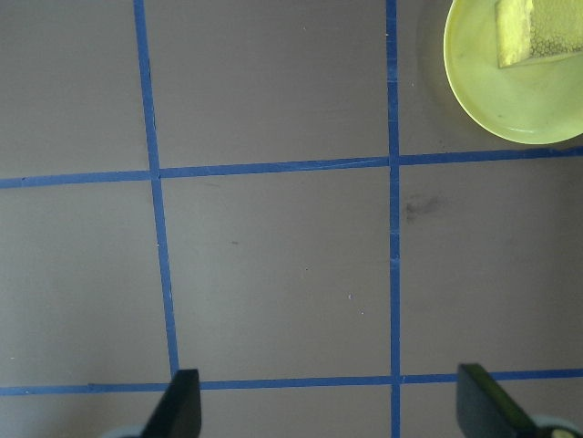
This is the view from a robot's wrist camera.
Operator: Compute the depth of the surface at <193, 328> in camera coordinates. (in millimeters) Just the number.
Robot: 464
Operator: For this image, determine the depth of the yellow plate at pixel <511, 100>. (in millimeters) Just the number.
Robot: 407
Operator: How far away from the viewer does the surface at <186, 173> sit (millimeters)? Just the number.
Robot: 432
